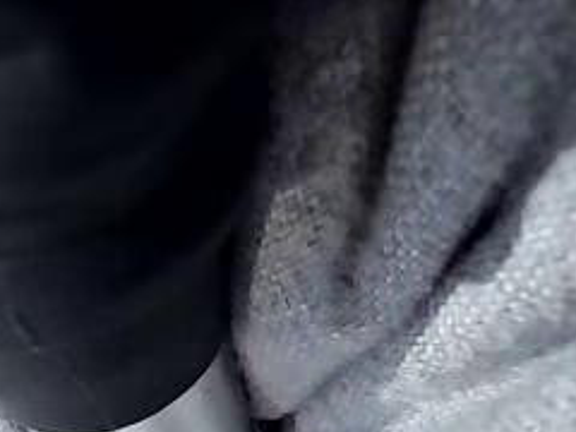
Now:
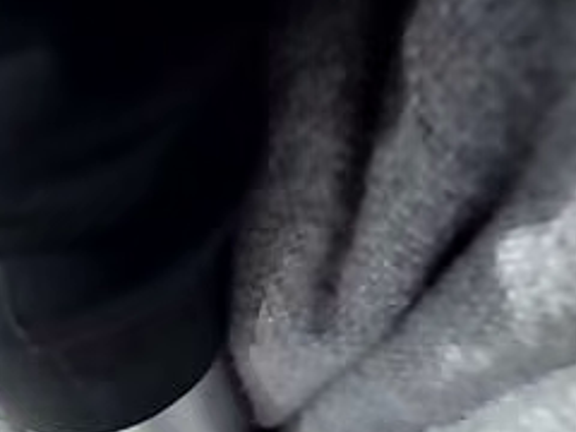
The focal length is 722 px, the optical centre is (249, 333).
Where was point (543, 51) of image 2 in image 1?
moved
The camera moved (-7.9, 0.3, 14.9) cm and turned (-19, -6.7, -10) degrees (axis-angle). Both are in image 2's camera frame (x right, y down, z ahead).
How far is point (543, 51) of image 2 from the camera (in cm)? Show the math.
In image 1: it moved, so can't triangulate
Depth ~ 6.0 cm
